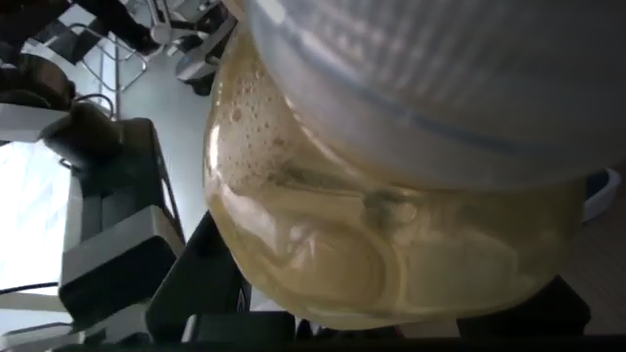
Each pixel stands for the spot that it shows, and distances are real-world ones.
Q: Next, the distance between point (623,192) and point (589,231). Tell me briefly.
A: Just about 4.5 centimetres.
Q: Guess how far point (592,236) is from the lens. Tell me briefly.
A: Its depth is about 28.1 centimetres.
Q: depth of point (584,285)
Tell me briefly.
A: Roughly 27.0 centimetres from the viewpoint.
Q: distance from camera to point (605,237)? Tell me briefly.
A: I'd estimate 27.7 centimetres.
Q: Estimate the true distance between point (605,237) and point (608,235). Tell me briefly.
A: Close to 0.3 centimetres.
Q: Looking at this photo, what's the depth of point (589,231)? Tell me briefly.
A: Maybe 28.4 centimetres.
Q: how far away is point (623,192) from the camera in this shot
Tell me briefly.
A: 28.1 centimetres.
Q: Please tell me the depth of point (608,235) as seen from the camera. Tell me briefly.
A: 27.6 centimetres from the camera.
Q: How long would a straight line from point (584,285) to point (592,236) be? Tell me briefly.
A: Estimated: 4.4 centimetres.
